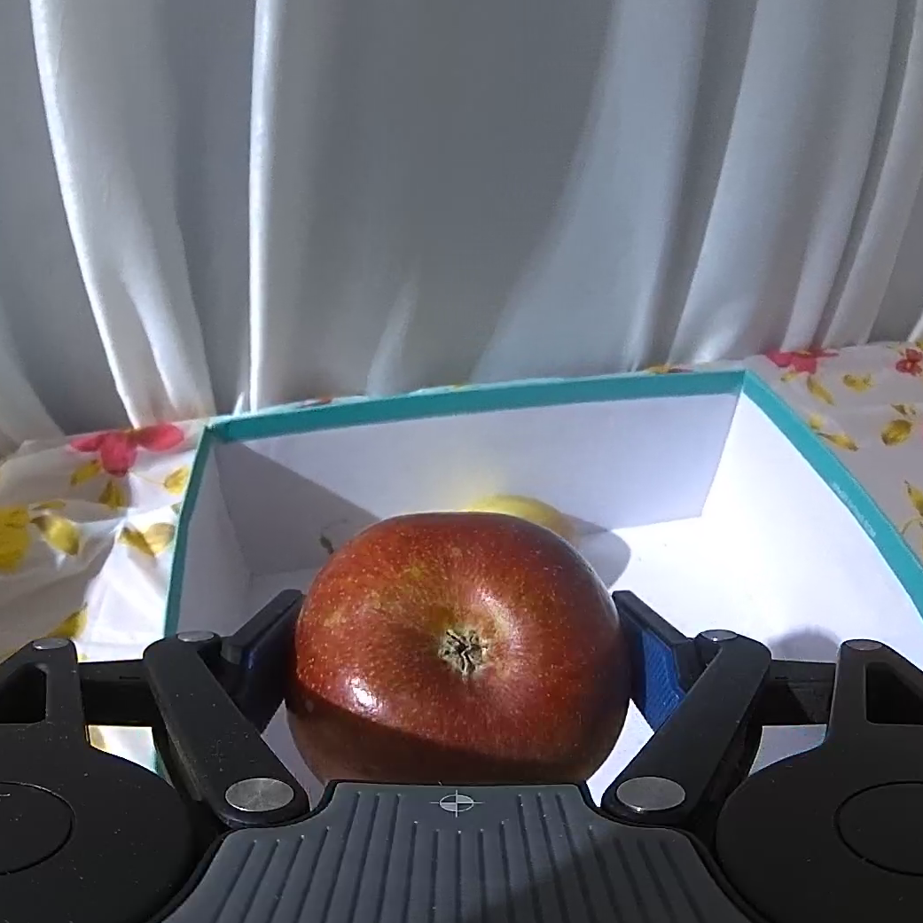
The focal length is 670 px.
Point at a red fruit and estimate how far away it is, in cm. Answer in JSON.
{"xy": [459, 646], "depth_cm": 10.3}
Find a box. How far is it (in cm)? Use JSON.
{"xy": [706, 498], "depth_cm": 39.3}
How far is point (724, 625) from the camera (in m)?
0.334
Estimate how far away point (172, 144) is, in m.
0.347
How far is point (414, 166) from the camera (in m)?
0.398
